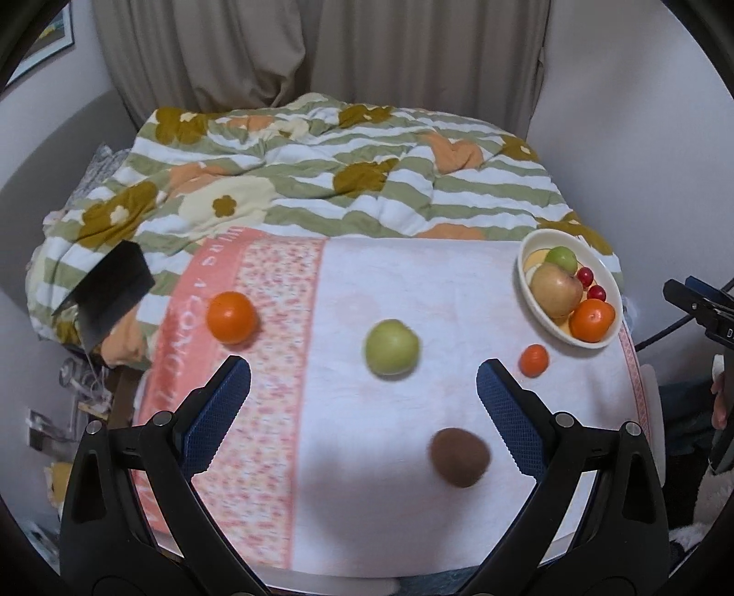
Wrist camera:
(1) How distant is the brown kiwi at column 459, row 456 from the striped flowered duvet at column 321, row 174?
Solution: I'd say 28.9 inches.
(2) Does the striped flowered duvet at column 321, row 174 appear deeper in the image than the green apple at column 392, row 347?
Solution: yes
(3) If you measured from the camera, how much farther would the spot at pixel column 246, row 201 be than the brown kiwi at column 459, row 456?
Solution: That's about 19.0 inches.
(4) How far is it from the spot at pixel column 558, row 115 over to the green apple at column 392, row 347?
Solution: It's about 49.3 inches.
(5) Next, the distance between the spot at pixel column 205, row 243 and the spot at pixel column 149, row 429.
Solution: Looks like 15.2 inches.
(6) The spot at pixel column 133, row 348 vs the spot at pixel column 490, row 309: how much deeper into the scene is the first?
Solution: 6.6 inches farther.
(7) How far into the scene is the spot at pixel column 149, row 429, counting from the camera?
Solution: Approximately 2.2 inches.
